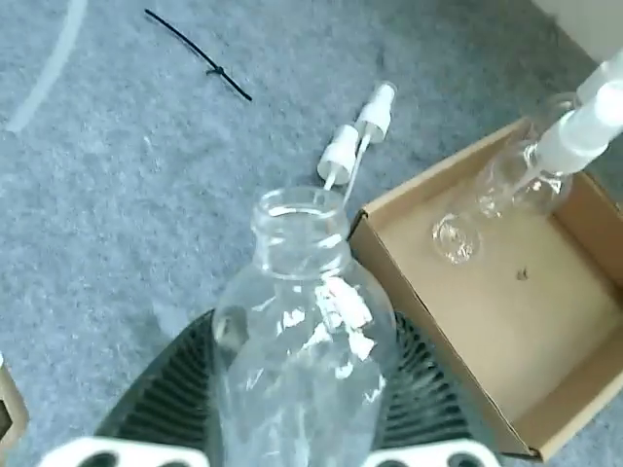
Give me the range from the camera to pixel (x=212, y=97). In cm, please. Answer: 31.0 cm.
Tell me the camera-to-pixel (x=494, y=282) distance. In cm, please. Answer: 29.0 cm.
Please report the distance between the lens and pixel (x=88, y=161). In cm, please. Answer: 27.4 cm.
